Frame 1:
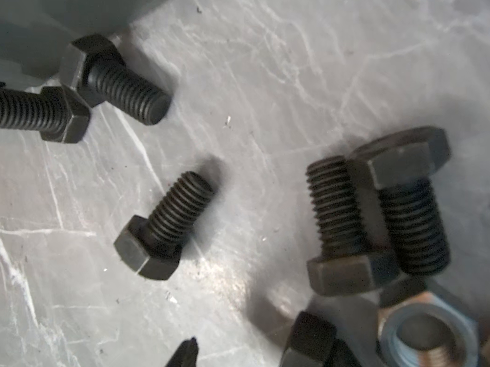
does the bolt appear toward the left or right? right
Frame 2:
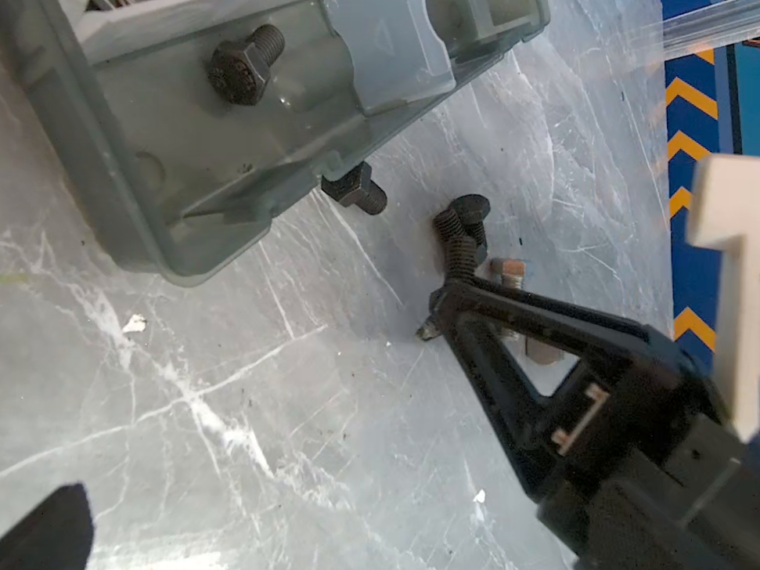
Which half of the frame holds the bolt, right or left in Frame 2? left
